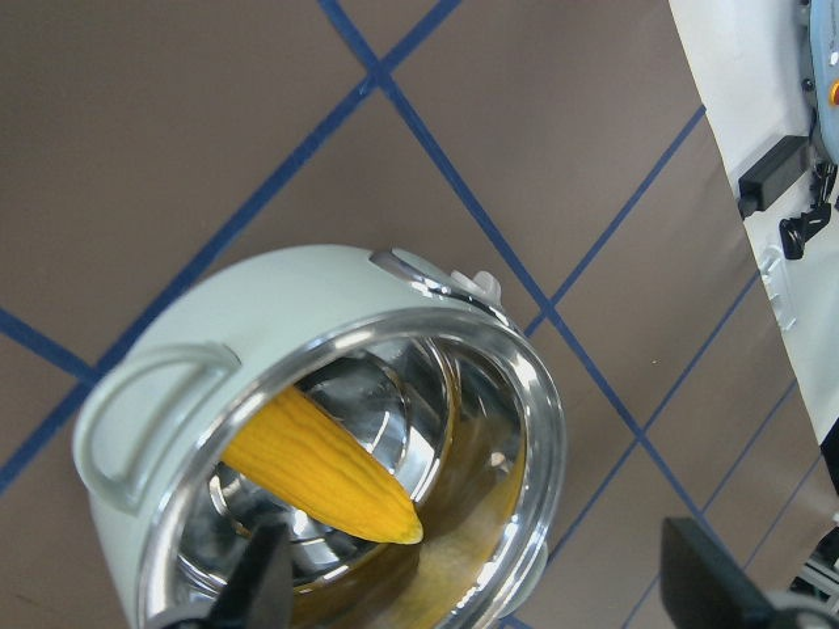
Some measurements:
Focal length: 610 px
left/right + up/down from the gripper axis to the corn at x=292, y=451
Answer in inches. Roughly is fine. The sideways and vertical offset from the gripper's axis to the corn at x=292, y=451 is 3 in to the left and 1 in down.
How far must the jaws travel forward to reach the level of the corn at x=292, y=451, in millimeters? Still 142 mm.
